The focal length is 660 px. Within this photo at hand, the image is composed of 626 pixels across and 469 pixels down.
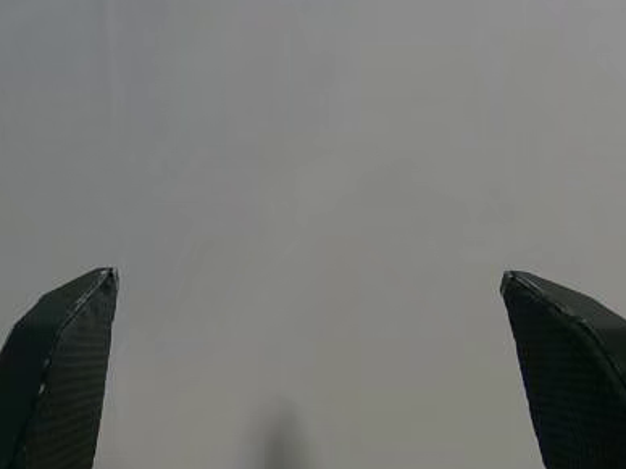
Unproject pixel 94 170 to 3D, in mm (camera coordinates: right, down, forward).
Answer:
(-110, -33, 317)

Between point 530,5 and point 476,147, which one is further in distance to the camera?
point 530,5

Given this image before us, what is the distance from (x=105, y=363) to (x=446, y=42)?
0.29m

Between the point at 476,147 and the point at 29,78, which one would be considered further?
the point at 29,78

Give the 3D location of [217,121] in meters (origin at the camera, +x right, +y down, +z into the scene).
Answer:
(-0.049, -0.058, 0.326)

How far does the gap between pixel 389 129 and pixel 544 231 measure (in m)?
0.09

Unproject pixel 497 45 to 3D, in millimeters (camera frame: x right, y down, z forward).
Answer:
(94, -97, 335)

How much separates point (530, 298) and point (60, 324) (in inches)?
2.73

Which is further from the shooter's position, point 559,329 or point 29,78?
point 29,78

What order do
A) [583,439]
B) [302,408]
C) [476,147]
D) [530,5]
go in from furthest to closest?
1. [530,5]
2. [476,147]
3. [302,408]
4. [583,439]

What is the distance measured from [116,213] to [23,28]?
7.03 inches

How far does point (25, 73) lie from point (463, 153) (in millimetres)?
256

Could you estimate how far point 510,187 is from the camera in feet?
0.92

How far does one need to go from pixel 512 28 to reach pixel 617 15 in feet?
0.17

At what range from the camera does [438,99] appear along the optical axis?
12.44 inches

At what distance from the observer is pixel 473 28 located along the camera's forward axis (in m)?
0.34

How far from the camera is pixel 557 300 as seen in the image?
9.7 centimetres

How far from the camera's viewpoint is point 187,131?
32.4 cm

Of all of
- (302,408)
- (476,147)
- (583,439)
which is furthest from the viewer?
(476,147)

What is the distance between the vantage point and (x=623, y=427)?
0.08 metres

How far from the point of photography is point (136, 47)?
368mm

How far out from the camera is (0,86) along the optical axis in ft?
1.19

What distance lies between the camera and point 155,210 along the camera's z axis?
298 millimetres
